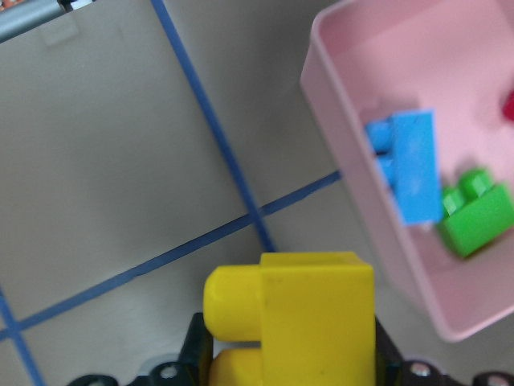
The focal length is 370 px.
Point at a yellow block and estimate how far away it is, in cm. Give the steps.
Location: (306, 303)
Endpoints: (205, 319), (373, 319)
Apparent size = 373 - 205 = 168 px
Real size ~ 6.1 cm
Distance = focal length * real size / apparent size = 370 * 6.1 / 168 = 13.4 cm
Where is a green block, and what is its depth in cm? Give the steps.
Location: (479, 207)
Endpoints: (457, 187), (492, 239)
Apparent size = sqrt((492 - 457)**2 + (239 - 187)**2) = 63 px
Real size ~ 5.7 cm
Distance = focal length * real size / apparent size = 370 * 5.7 / 63 = 33.5 cm
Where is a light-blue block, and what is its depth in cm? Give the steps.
Location: (402, 140)
Endpoints: (398, 113), (410, 223)
Apparent size = sqrt((410 - 398)**2 + (223 - 113)**2) = 111 px
Real size ~ 9.7 cm
Distance = focal length * real size / apparent size = 370 * 9.7 / 111 = 32.3 cm
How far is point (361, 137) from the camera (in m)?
0.282
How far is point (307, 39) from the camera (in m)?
0.353
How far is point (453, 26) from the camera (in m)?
0.361
